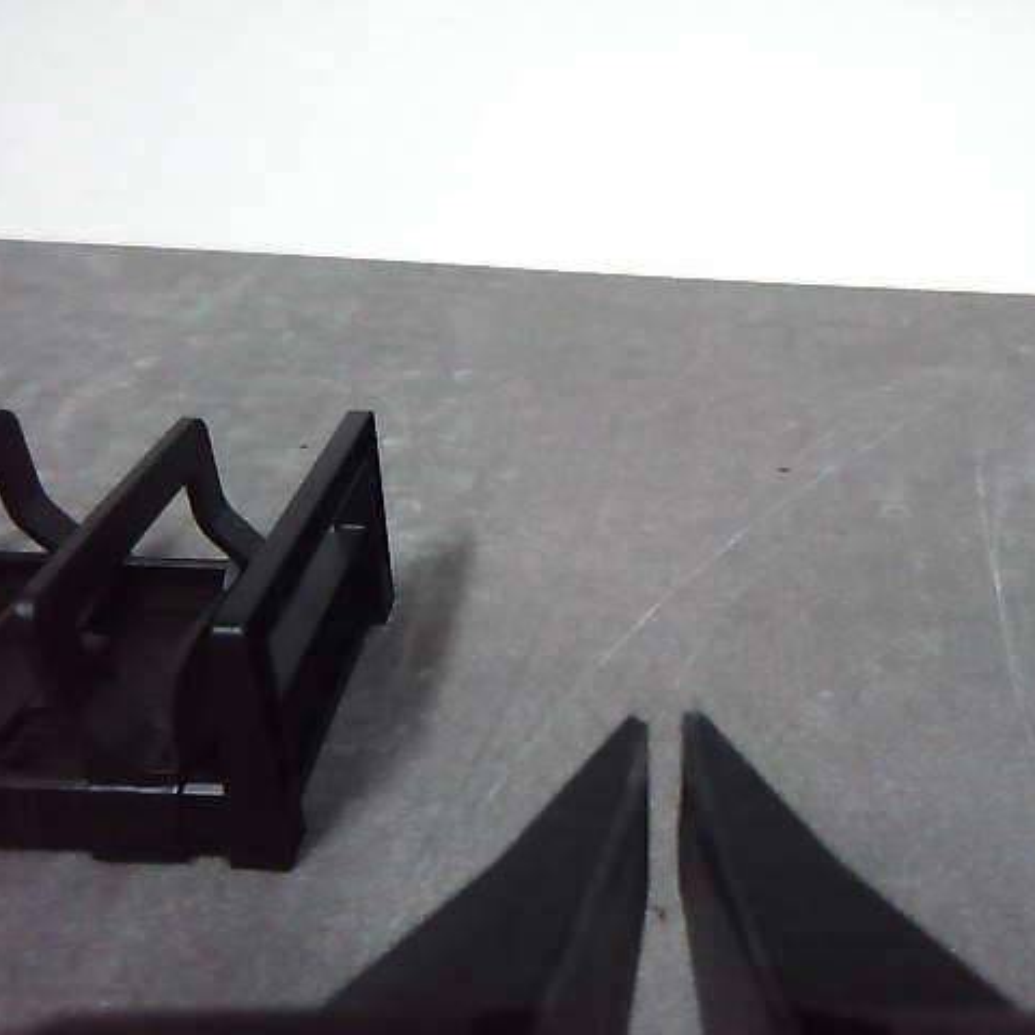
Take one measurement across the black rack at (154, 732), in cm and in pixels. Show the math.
True size ≈ 12.4 cm
Opposite edges: (173, 428), (173, 859)
Apparent size = 859 - 428 = 431 px
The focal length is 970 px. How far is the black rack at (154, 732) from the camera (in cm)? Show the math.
Distance from the camera = focal length * true size / apparent size = 970 * 12.4 / 431 = 27.9 cm
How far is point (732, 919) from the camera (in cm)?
8.2
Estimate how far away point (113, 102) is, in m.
0.654
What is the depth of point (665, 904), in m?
0.253
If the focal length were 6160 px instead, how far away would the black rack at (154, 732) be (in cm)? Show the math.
Distance from the camera = focal length * true size / apparent size = 6160 * 12.4 / 431 = 177.2 cm
